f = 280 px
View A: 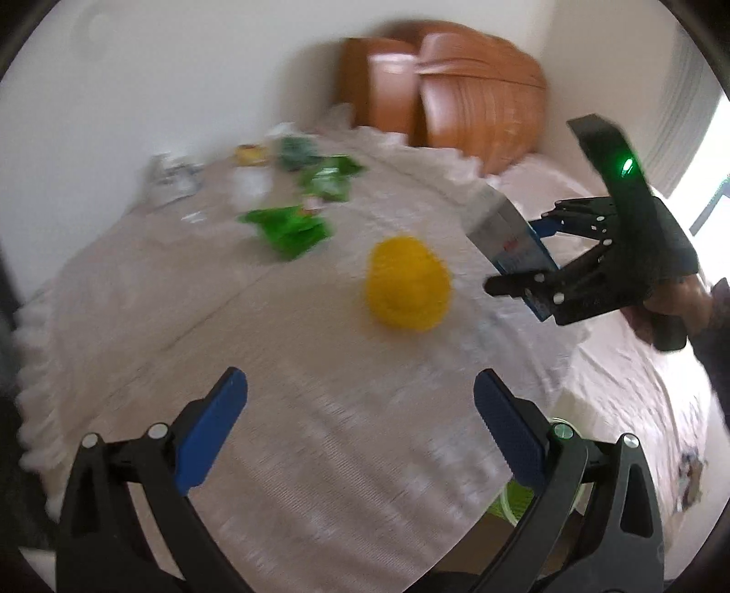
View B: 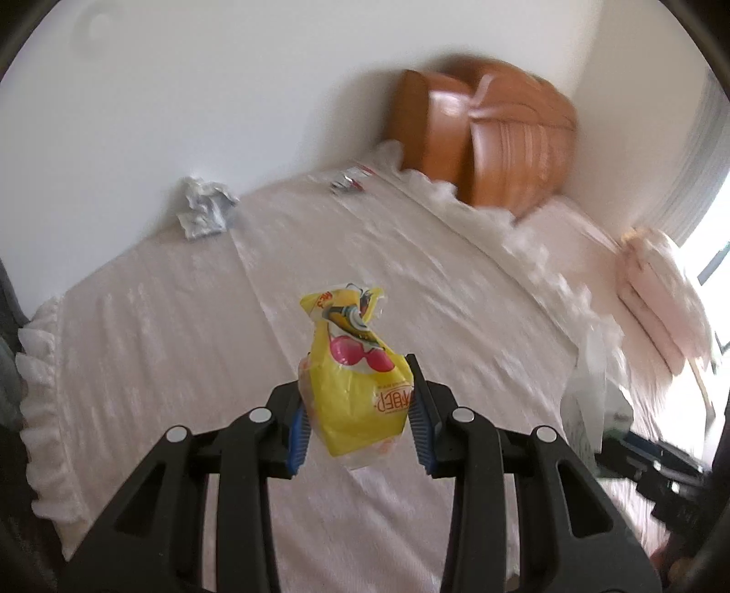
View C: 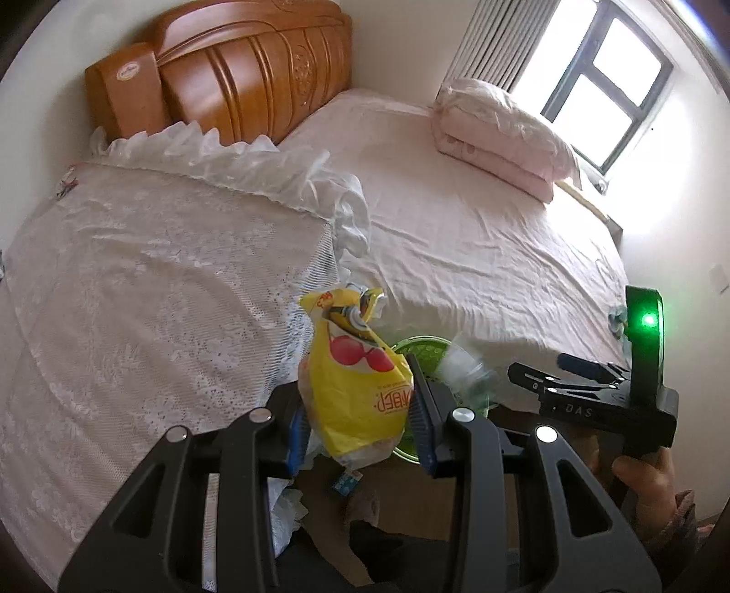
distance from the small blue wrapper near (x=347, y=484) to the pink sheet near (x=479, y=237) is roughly 0.95 m
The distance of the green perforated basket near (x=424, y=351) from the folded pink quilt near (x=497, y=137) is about 0.96 m.
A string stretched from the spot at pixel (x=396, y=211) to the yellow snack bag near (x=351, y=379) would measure 0.79 m.
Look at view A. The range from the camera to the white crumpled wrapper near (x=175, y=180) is 0.33 m.
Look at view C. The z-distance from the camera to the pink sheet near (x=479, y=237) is 0.85 m.
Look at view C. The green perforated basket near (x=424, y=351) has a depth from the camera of 0.62 m.
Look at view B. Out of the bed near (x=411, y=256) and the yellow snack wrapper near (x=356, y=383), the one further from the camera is the bed.
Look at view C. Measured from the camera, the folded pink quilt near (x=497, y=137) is 0.94 m away.
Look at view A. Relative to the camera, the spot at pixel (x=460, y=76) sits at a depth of 0.52 m.
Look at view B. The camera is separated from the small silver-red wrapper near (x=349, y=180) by 0.42 m.
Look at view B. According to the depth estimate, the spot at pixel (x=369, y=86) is 0.38 m from the camera.
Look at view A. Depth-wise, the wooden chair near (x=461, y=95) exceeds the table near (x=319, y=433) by 0.35 m.
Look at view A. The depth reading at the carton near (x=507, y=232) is 0.17 m.
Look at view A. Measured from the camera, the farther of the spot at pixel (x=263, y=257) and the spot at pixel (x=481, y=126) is the spot at pixel (x=481, y=126).
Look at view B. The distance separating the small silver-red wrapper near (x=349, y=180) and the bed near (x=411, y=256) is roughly 0.17 m.
